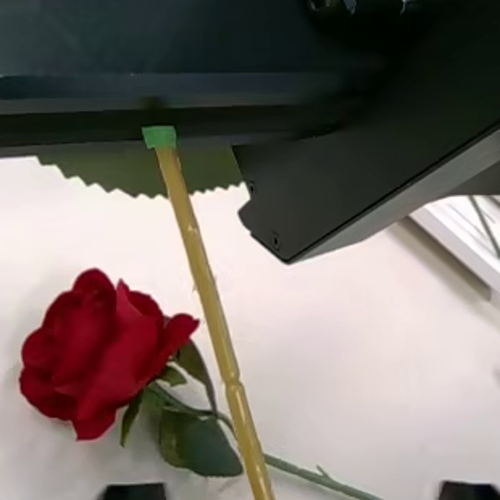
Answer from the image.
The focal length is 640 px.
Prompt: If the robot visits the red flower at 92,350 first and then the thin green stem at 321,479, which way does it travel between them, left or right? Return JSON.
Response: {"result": "right"}

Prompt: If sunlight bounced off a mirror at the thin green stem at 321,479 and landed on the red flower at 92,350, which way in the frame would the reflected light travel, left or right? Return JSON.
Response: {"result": "left"}

